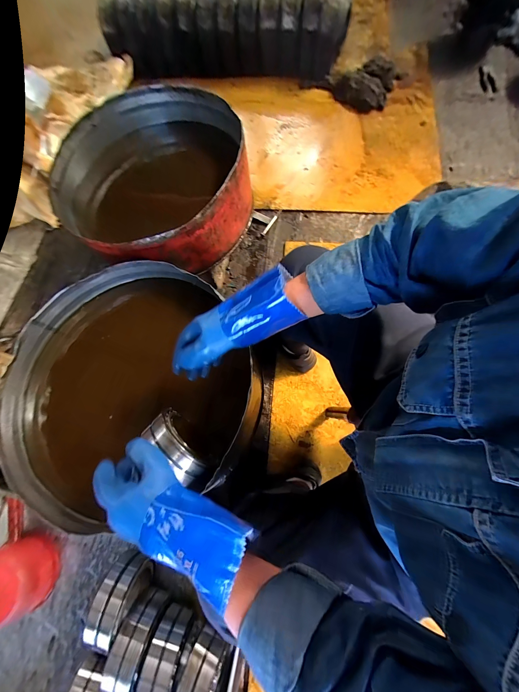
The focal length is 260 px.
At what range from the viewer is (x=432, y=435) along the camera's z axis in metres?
0.245

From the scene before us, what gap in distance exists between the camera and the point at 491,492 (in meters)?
0.193

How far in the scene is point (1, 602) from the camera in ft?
1.876

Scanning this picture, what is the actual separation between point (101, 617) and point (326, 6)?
174.9 cm

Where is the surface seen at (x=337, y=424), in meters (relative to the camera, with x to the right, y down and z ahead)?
(0.241, 0.241, 0.812)

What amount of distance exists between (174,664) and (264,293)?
703mm

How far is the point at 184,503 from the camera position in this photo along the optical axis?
0.980 feet

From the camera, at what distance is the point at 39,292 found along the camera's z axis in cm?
100.9

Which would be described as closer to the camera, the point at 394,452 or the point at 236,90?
the point at 394,452

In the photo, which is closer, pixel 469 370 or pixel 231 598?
pixel 469 370

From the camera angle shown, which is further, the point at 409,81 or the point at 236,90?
the point at 236,90

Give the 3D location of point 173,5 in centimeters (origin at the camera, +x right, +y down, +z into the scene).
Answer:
(-35.4, -140.4, 108.7)

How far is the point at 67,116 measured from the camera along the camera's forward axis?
95.7cm

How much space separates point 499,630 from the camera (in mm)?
167

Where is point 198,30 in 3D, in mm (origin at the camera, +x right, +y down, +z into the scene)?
(-261, -1351, 1127)

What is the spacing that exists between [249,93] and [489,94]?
0.848 m

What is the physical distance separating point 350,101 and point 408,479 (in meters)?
1.287

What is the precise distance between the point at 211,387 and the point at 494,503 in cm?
61.4

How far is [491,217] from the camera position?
0.752ft

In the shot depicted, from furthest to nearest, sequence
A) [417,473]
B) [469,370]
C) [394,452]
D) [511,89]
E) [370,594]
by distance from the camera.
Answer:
1. [511,89]
2. [370,594]
3. [394,452]
4. [417,473]
5. [469,370]

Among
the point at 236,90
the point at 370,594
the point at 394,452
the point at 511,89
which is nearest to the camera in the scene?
the point at 394,452

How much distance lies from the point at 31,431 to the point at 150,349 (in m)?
0.305

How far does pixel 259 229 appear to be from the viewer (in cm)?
101.2
